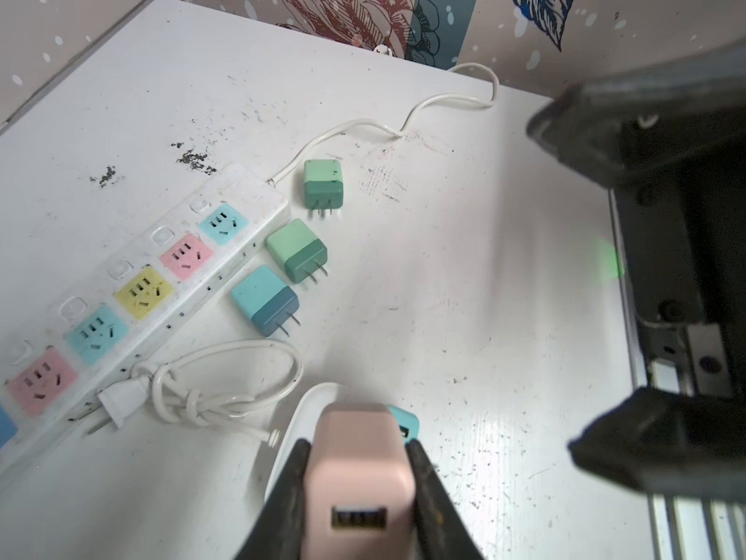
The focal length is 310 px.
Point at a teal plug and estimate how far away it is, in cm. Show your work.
Position in the image: (266, 300)
Opposite edges: (246, 278), (285, 320)
Apparent size = √((285 - 246)² + (320 - 278)²) = 57 px
Real size ≈ 4.9 cm
Distance from the camera = focal length · real size / apparent size = 310 · 4.9 / 57 = 26.6 cm
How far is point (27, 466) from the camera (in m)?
0.218
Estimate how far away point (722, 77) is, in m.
0.062
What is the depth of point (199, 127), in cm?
38.6
